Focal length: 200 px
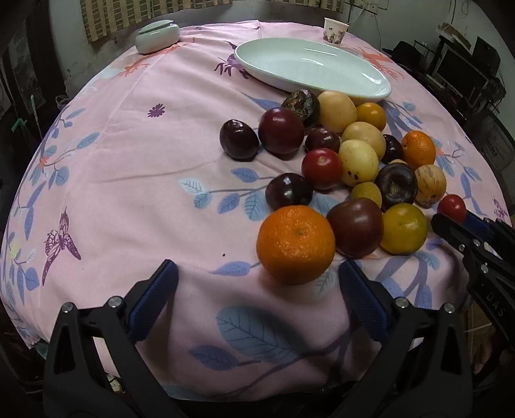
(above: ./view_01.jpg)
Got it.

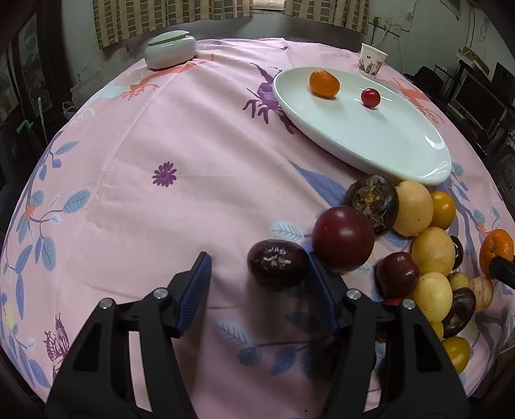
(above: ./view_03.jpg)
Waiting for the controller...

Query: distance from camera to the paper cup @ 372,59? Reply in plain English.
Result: About 0.320m from the camera.
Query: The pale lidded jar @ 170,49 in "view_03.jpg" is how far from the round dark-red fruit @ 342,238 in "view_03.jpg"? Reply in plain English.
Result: Roughly 0.500m in a straight line.
